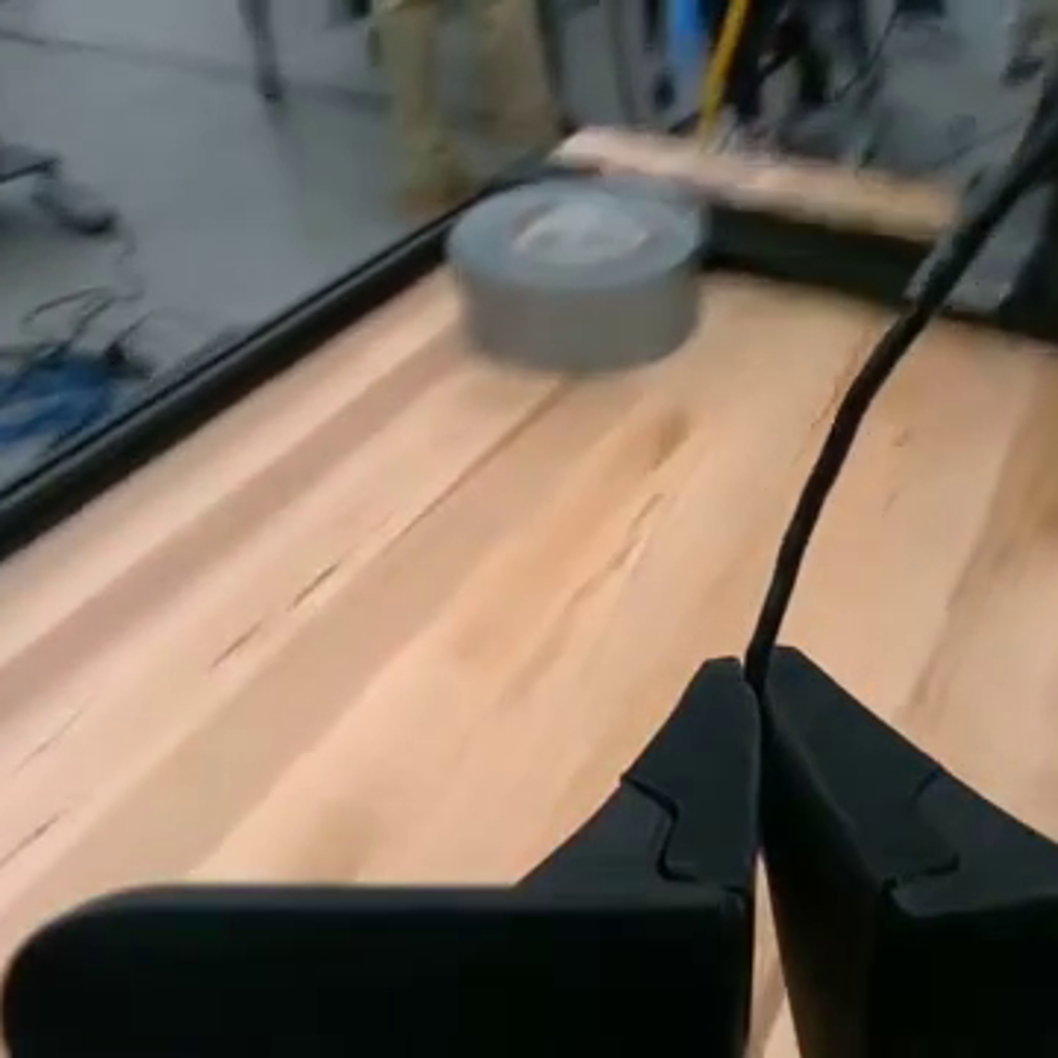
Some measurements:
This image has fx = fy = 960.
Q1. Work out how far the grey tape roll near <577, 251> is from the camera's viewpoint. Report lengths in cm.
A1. roughly 50.9 centimeters

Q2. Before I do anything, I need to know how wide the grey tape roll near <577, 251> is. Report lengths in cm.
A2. roughly 12.5 centimeters

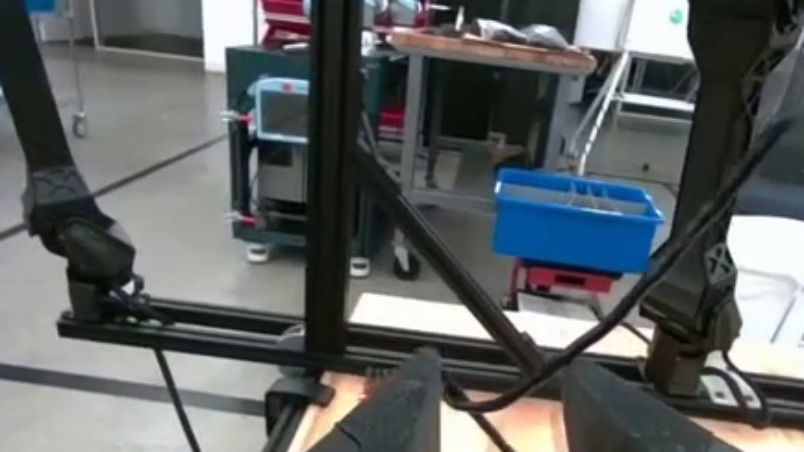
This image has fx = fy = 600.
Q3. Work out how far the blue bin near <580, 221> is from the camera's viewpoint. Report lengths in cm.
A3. roughly 194.6 centimeters

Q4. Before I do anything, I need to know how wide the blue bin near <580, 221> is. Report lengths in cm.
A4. roughly 51.3 centimeters

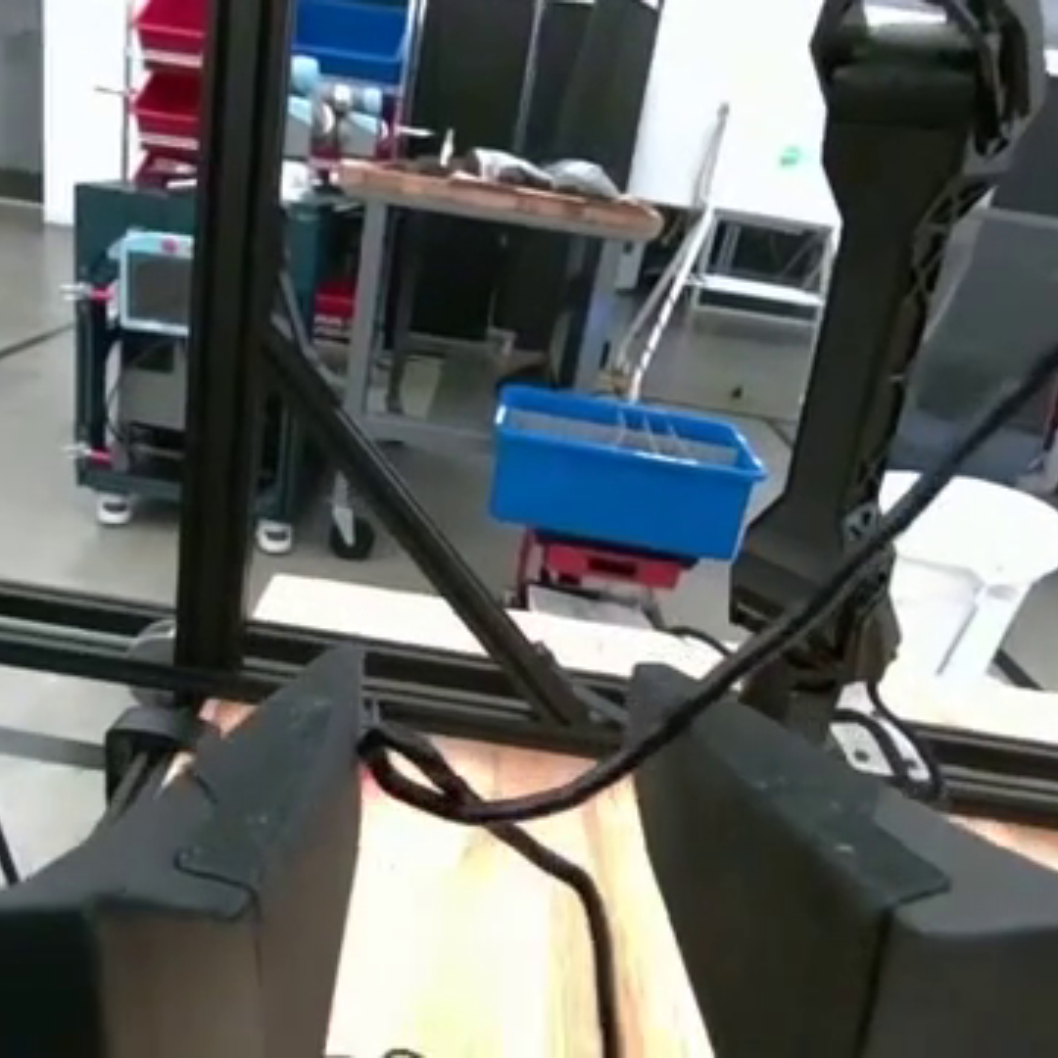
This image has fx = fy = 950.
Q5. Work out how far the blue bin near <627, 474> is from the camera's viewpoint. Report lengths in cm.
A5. roughly 192.8 centimeters

